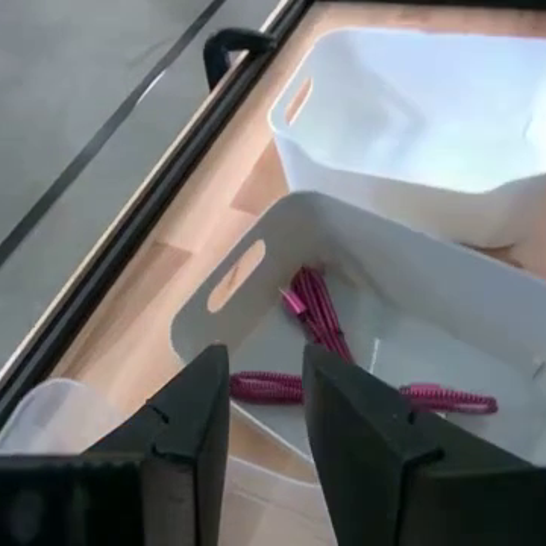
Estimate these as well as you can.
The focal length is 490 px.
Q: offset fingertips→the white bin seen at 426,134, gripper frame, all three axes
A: right: 17.1cm / up: 2.8cm / forward: 35.5cm
